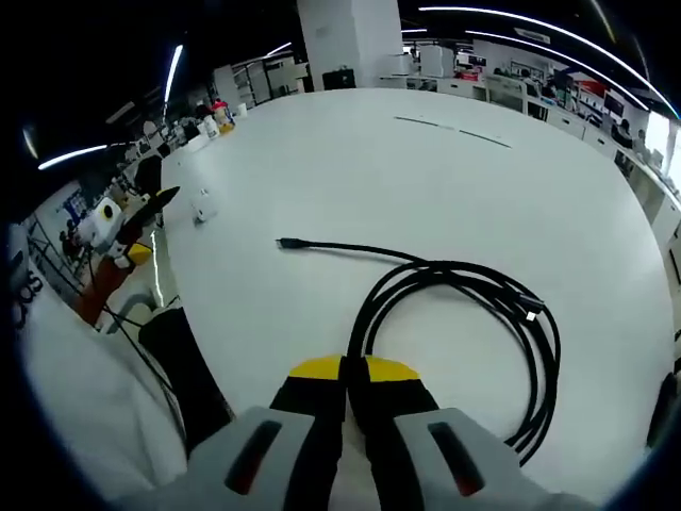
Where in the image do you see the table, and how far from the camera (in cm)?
[426, 170], 28.7 cm

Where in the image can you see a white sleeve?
[75, 405]

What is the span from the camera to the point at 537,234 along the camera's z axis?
0.185 meters

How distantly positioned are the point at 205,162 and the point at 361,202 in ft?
1.947

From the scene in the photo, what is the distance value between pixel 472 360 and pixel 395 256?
0.106m

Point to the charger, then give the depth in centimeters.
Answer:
[200,214], 27.9 centimeters

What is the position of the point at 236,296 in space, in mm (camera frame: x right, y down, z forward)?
(-109, 34, 189)

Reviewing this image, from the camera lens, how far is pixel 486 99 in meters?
1.423

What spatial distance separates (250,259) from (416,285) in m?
0.165

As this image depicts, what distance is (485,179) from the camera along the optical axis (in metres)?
0.261

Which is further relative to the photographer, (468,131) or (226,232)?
(468,131)

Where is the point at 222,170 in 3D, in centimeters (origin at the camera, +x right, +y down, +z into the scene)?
(-30.4, -20.8, 43.2)

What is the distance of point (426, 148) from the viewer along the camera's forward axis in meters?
0.340

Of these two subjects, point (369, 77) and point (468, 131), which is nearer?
point (468, 131)

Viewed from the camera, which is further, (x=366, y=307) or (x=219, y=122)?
(x=219, y=122)

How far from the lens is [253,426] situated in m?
0.048

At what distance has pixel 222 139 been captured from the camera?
0.727m

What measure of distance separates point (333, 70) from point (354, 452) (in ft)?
12.047

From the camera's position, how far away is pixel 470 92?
61.47 inches

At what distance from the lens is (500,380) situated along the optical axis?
0.111 meters

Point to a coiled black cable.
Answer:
[468,293]
